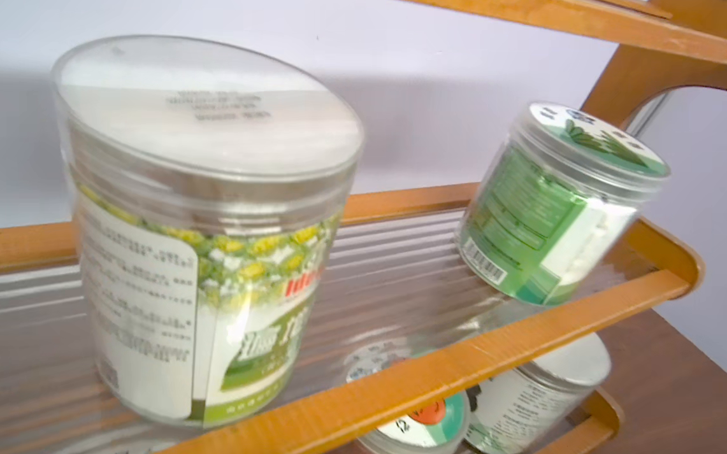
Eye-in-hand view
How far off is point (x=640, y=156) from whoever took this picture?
25.7 centimeters
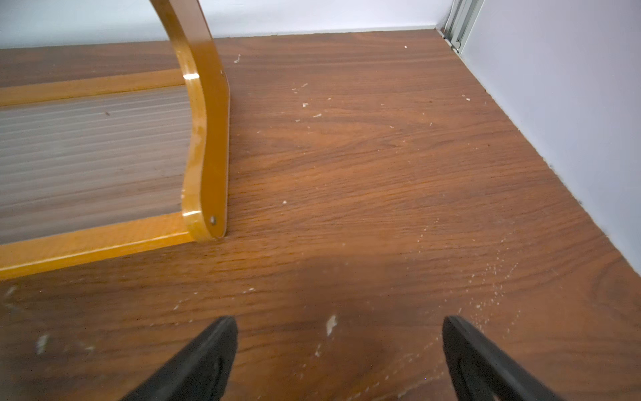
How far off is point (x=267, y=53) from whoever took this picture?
32.8 centimeters
